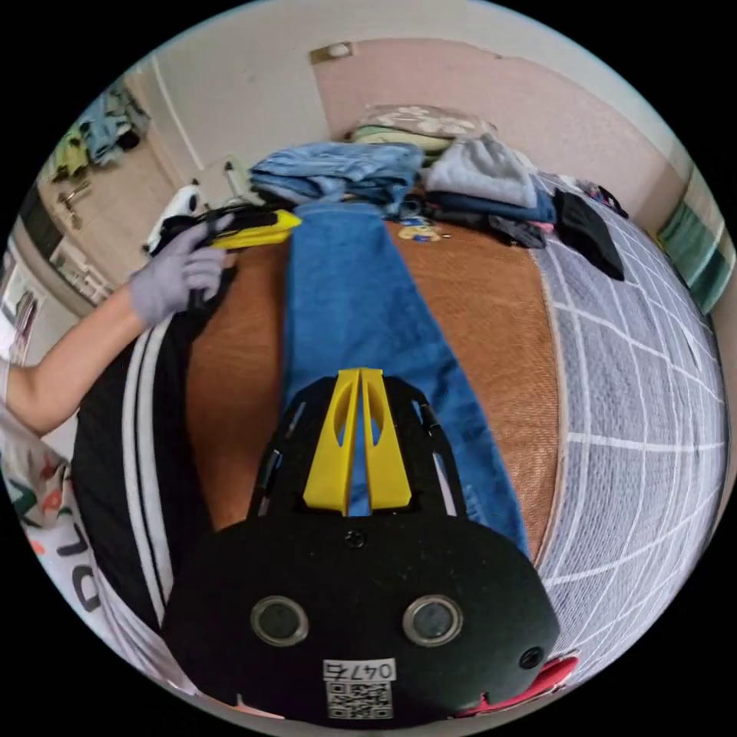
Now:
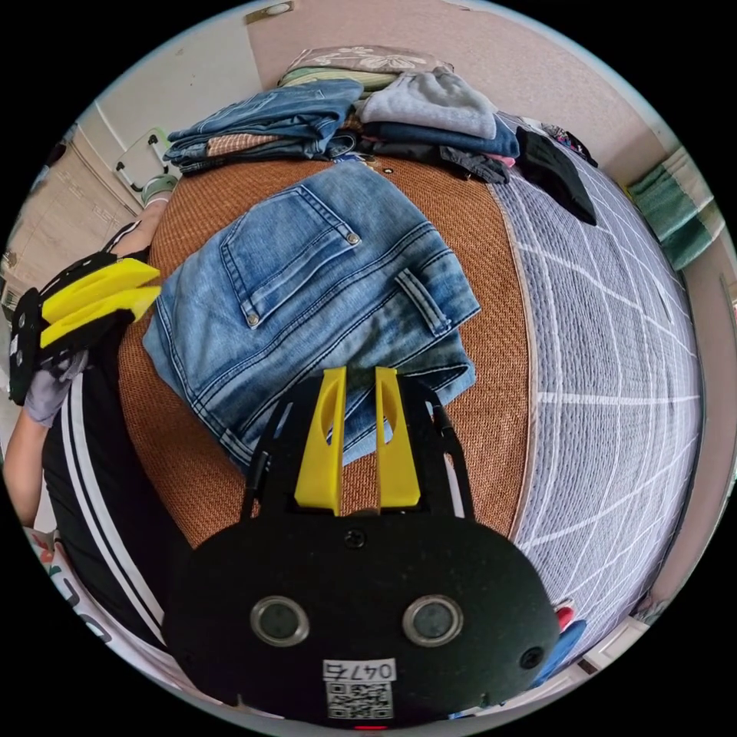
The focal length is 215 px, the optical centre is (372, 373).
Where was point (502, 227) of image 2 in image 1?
[540, 288]
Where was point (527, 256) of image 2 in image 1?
[561, 313]
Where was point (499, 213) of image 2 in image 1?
[538, 276]
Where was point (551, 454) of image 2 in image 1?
[578, 490]
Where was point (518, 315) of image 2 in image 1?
[552, 364]
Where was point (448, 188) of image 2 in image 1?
[496, 253]
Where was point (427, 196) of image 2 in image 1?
[478, 259]
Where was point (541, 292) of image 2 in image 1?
[573, 345]
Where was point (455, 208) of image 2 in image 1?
[501, 271]
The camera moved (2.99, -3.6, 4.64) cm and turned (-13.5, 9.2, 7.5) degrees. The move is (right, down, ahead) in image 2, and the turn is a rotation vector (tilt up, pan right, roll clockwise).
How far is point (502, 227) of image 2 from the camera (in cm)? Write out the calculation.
Same point in image 1: (540, 288)
Lens distortion: too large to triangulate
Estimated depth: about 25.5 cm
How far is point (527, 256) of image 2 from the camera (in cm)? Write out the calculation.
Same point in image 1: (561, 313)
Lens distortion: too large to triangulate
Estimated depth: about 24.9 cm
